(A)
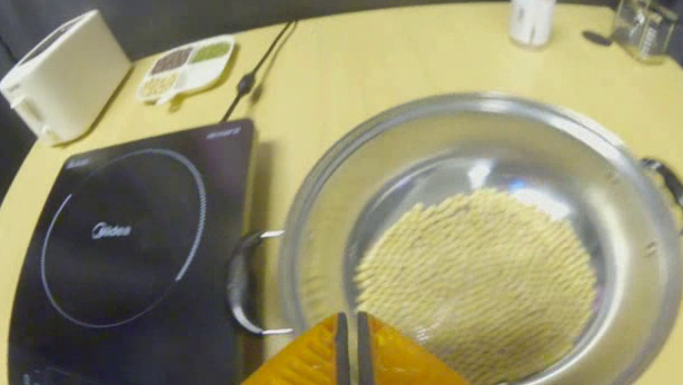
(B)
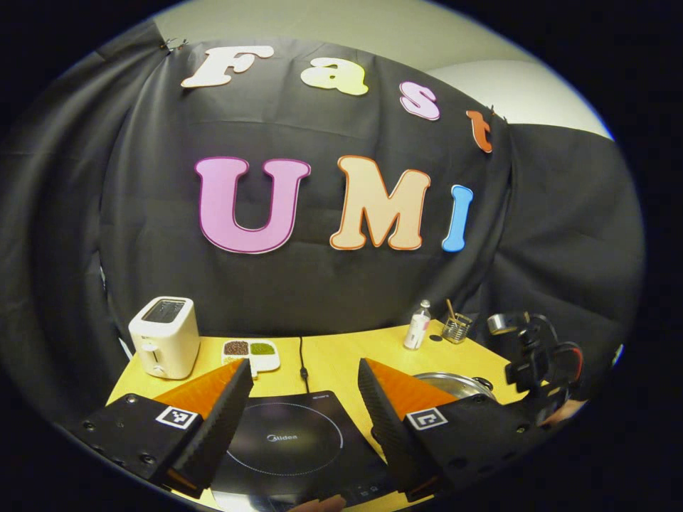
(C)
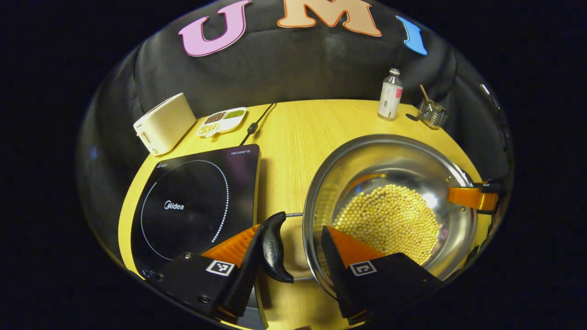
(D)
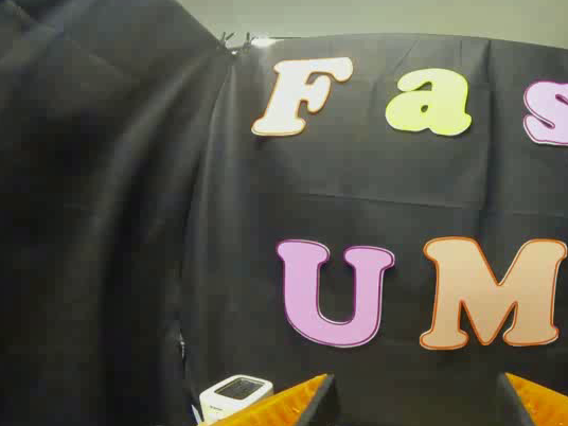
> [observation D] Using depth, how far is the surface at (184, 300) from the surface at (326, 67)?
about 848 mm
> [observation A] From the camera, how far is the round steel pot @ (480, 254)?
about 261 mm
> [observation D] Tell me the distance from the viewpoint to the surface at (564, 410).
about 71 mm
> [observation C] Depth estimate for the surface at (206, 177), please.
about 189 mm
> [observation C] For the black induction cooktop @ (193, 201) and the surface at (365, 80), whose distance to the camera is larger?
the surface at (365, 80)
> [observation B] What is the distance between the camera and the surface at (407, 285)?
about 791 mm
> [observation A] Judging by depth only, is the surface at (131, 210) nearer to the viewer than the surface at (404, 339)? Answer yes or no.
no
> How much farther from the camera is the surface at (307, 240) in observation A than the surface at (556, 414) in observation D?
157 mm
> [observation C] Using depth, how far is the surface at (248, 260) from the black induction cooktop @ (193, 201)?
about 132 mm
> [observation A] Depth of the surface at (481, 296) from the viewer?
about 242 mm
